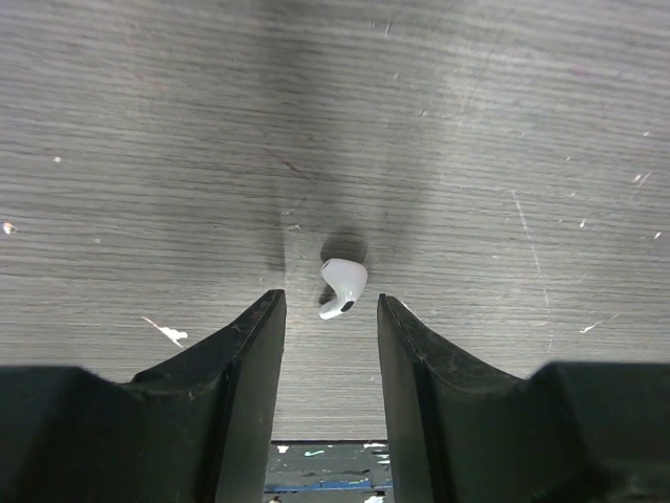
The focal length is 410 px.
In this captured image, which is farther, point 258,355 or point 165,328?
point 165,328

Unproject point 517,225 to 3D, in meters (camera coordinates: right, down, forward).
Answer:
(0.066, -0.010, 0.148)

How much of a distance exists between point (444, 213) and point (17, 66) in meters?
0.13

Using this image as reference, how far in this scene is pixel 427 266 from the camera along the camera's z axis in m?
0.16

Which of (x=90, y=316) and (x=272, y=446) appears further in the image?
(x=272, y=446)

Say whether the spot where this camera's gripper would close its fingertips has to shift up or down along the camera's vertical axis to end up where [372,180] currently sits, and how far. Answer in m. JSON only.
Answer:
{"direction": "up", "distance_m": 0.040}

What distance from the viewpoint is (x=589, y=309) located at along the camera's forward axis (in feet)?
0.61

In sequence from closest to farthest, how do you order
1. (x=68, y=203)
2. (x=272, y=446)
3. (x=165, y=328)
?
(x=68, y=203), (x=165, y=328), (x=272, y=446)

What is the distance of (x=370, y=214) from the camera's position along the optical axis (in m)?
0.14

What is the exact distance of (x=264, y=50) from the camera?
102mm

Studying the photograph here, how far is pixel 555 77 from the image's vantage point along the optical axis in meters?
0.11

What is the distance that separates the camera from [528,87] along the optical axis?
114 mm

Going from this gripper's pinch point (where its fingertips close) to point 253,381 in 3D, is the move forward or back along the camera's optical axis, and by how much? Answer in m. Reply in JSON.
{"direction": "back", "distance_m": 0.058}

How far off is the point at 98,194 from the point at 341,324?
4.06 inches

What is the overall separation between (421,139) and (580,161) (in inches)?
2.17

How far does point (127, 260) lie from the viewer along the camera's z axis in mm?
143

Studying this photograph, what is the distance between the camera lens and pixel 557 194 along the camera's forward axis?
0.14 metres

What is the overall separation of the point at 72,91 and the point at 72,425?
101 millimetres

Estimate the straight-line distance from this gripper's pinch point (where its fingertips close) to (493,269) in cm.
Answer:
6.7

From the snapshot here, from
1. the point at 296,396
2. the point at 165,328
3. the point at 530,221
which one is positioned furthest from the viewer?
the point at 296,396

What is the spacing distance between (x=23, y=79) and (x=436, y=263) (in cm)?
13.7

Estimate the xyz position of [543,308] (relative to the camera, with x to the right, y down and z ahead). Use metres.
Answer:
(0.093, 0.025, 0.182)

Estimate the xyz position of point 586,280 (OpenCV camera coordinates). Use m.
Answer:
(0.106, 0.011, 0.171)

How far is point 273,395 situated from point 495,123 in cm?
10.6

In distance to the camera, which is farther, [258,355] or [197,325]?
[197,325]

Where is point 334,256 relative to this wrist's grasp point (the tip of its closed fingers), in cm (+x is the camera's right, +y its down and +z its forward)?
(0.2, -1.6, 0.0)

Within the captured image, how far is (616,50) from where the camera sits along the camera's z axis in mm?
109
